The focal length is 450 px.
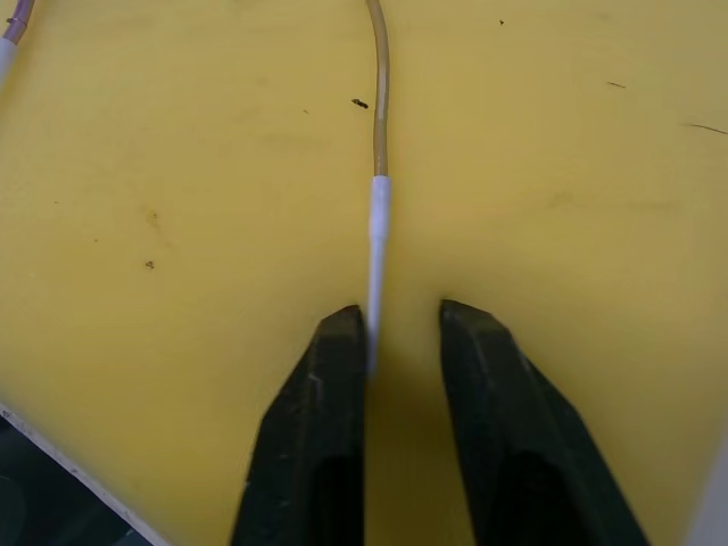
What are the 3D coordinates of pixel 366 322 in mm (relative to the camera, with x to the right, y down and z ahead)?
(1, 12, 95)

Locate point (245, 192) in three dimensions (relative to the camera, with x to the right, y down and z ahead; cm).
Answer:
(-2.8, -1.8, 10.6)

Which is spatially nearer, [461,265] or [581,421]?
[581,421]

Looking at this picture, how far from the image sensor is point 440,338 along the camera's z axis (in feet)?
0.302

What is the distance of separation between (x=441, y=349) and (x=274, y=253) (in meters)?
0.042

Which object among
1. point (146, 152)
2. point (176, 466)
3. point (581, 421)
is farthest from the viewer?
point (146, 152)

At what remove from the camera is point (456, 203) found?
0.102 meters

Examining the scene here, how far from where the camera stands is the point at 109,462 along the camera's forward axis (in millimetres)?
87

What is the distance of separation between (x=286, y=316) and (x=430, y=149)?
5.2 centimetres

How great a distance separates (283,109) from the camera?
111 millimetres

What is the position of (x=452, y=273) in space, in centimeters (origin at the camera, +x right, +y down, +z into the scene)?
(2.0, 0.1, 9.7)

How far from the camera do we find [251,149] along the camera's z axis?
108 mm

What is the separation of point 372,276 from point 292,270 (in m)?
0.018

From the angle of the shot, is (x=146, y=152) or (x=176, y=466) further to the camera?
(x=146, y=152)

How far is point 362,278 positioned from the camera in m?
0.097

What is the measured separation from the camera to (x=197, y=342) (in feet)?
0.313

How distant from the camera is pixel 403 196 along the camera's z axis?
0.336 ft

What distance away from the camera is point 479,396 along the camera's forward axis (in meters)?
0.069

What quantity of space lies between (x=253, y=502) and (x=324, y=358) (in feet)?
0.083

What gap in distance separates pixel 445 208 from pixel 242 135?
0.053m

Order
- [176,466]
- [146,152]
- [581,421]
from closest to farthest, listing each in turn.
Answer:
1. [581,421]
2. [176,466]
3. [146,152]

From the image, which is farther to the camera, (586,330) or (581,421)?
(586,330)
